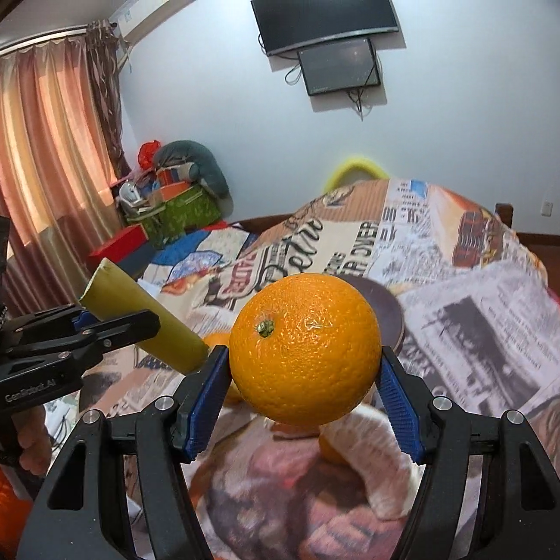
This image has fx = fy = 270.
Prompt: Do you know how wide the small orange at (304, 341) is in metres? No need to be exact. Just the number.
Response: 0.06

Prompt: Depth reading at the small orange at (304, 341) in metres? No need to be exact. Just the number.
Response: 0.09

